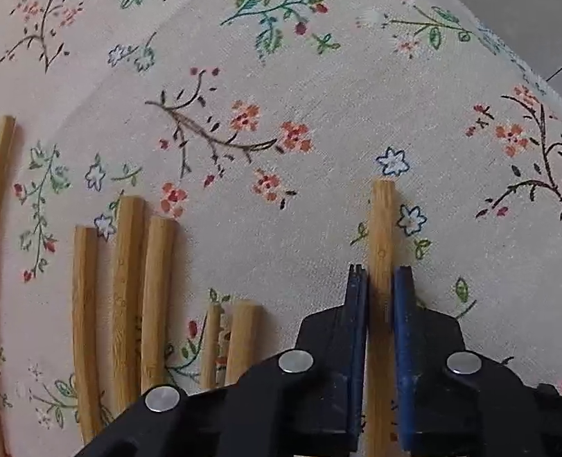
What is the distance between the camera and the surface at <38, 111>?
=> 156 mm
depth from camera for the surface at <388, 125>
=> 128 mm
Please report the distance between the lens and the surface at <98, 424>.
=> 141 mm
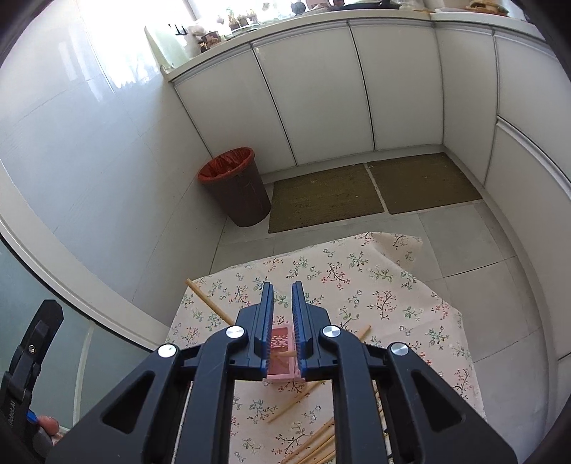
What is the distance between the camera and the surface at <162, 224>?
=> 686 mm
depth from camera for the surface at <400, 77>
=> 658 mm
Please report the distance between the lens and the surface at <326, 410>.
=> 260 mm
